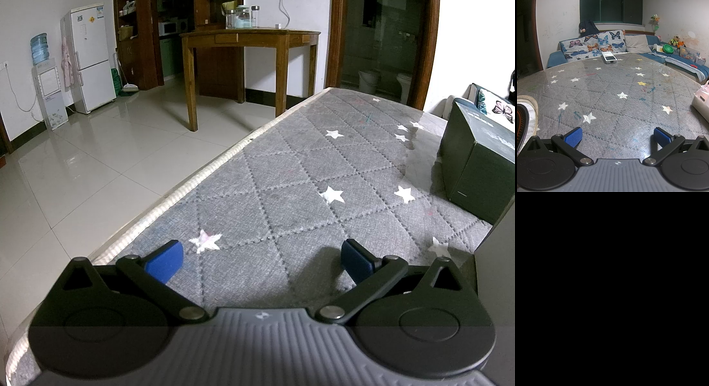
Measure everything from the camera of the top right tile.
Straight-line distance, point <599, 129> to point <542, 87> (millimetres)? The distance is about 239 millimetres.
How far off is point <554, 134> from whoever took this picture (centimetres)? I'd say 14.6 centimetres.
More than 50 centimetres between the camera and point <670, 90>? No.
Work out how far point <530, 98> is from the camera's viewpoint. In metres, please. The camera is 0.232 metres from point <530, 98>.
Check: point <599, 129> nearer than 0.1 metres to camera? No.
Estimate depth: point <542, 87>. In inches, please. About 10.9 inches from the camera.
